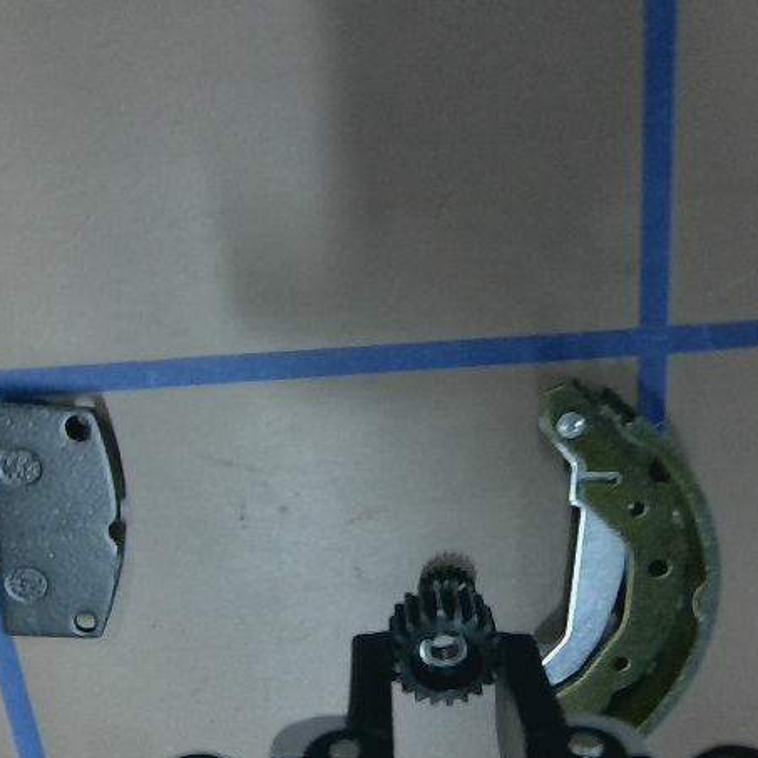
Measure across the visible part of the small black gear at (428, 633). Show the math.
True size ≈ 2.0 cm
Edges: (393, 638), (494, 626)
Size in pixels = √((494 - 393)² + (638 - 626)²) = 102 px
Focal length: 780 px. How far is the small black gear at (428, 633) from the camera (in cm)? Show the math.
Depth = focal length · true size / size in pixels = 780 · 2.0 / 102 = 15.3 cm
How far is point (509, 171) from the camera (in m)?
0.243
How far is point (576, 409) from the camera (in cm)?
25.2
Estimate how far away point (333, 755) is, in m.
0.111
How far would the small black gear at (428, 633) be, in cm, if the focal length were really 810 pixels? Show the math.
Depth = focal length · true size / size in pixels = 810 · 2.0 / 102 = 15.9 cm
